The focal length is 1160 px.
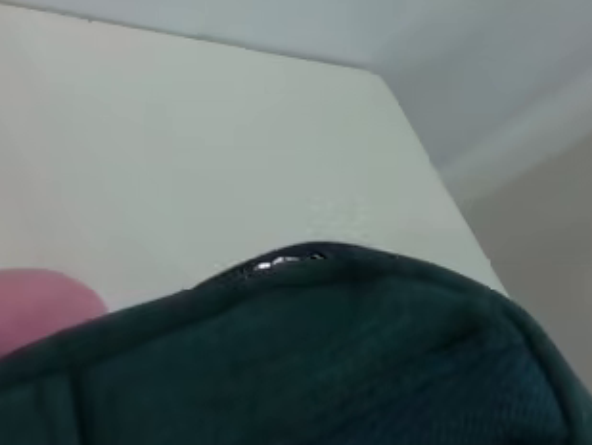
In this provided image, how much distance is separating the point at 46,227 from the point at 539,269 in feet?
3.512

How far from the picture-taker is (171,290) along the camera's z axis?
555 mm

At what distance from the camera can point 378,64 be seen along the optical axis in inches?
35.60

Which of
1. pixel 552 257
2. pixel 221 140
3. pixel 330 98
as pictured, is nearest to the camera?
pixel 221 140

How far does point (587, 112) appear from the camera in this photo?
134.5cm

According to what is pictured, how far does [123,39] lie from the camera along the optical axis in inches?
24.83

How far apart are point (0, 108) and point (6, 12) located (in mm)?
64

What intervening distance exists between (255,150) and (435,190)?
0.268m

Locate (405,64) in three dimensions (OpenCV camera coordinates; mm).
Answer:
(88, -128, 936)

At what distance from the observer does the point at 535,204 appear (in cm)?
148.0

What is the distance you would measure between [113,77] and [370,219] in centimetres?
24.5

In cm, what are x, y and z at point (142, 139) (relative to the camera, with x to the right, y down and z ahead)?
(-7.9, -4.3, 60.0)

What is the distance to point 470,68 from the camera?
1.013 m

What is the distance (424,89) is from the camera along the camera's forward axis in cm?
101.6

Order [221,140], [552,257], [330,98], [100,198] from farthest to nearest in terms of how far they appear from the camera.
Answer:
1. [552,257]
2. [330,98]
3. [221,140]
4. [100,198]

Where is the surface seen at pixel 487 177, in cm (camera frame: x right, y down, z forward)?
(23.4, -5.5, 142.5)

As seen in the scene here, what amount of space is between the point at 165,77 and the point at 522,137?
0.756m

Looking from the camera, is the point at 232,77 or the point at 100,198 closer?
the point at 100,198

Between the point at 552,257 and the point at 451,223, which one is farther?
the point at 552,257

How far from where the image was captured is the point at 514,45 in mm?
1006

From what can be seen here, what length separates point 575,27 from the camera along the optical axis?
1036 millimetres

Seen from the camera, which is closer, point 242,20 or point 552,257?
point 242,20

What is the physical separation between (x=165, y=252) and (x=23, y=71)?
10.8 centimetres
